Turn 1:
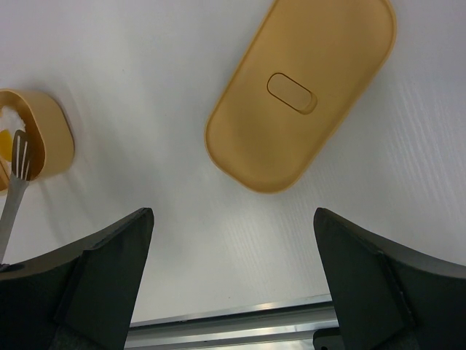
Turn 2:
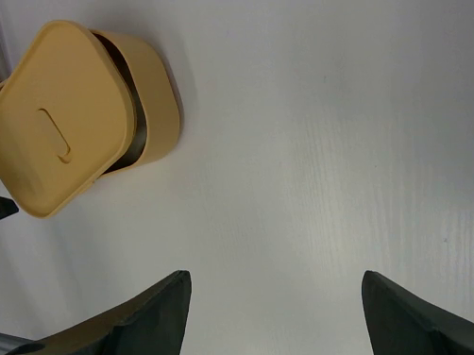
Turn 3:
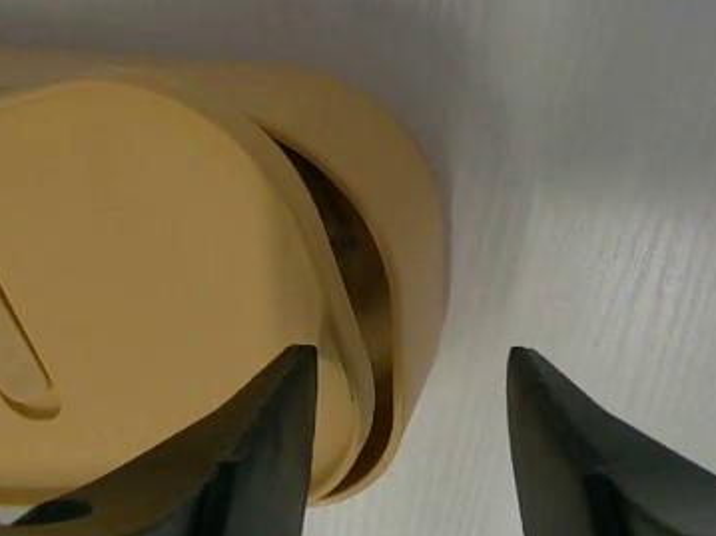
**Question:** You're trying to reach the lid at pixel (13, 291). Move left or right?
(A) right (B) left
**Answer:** (B)

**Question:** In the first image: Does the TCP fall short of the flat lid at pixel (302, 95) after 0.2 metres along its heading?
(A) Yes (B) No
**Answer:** (B)

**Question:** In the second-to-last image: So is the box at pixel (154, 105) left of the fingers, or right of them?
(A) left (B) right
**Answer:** (A)

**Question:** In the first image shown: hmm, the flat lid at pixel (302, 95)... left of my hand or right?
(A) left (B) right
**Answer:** (B)

